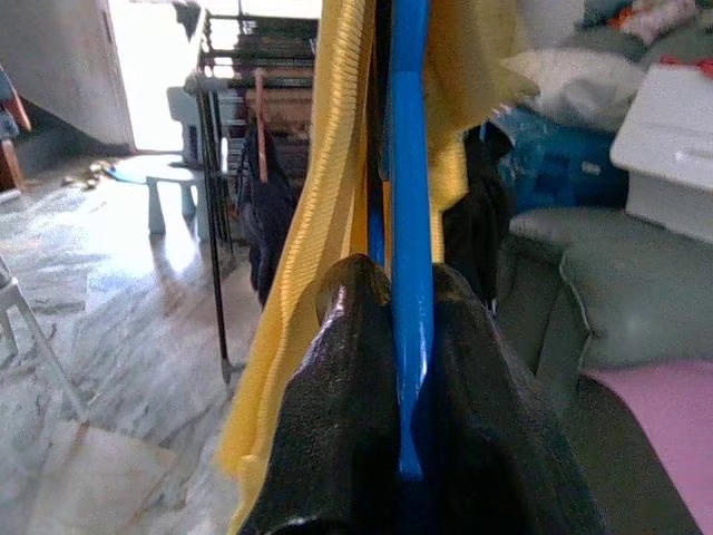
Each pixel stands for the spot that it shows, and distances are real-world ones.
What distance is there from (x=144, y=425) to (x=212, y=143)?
29.33 inches

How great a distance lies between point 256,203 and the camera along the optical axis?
2.172ft

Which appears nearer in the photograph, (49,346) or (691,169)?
(691,169)

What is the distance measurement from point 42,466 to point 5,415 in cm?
20.8

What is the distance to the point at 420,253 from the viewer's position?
0.08 m

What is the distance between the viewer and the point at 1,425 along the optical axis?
3.429ft

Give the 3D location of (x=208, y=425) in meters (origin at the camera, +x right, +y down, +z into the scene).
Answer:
(-0.358, 0.393, 1.080)

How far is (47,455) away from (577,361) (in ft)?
3.65

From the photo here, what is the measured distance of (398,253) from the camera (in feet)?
0.25

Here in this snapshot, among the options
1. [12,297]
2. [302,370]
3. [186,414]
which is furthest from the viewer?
[186,414]

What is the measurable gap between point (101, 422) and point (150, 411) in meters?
0.11

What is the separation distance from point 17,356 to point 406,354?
1.52 meters

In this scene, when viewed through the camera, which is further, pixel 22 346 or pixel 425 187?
pixel 22 346

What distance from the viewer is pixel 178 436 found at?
41.27 inches

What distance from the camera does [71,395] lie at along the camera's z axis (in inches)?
42.23

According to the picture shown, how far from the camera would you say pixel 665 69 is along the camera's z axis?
0.85m

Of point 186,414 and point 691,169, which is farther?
point 186,414

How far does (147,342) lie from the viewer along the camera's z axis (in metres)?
1.31

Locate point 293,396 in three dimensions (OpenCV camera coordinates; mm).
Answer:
(-9, 18, 61)

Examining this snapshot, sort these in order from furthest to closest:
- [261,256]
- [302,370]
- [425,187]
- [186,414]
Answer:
[186,414] → [261,256] → [425,187] → [302,370]

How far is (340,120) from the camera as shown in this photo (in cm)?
10.5

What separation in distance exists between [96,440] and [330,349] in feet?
3.92

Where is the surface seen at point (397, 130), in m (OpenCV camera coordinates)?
(0.008, -0.027, 0.091)
